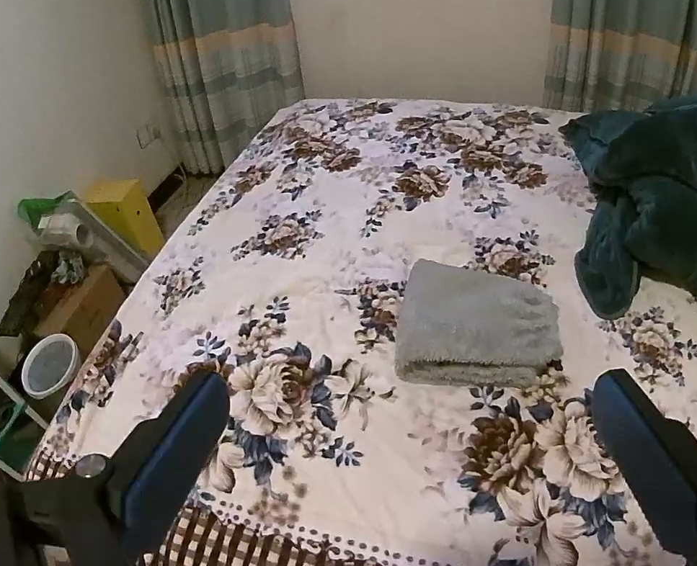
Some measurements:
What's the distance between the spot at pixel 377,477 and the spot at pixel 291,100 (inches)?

Approximately 68.7 in.

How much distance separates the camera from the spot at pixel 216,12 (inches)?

Roughly 66.1 in from the viewpoint.

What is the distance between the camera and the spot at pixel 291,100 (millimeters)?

1925 mm, roughly.

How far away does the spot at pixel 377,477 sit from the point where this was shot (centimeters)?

I'd say 66.4 cm.

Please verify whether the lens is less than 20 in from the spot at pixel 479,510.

No.

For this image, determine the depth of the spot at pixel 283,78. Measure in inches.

Roughly 73.0 in.

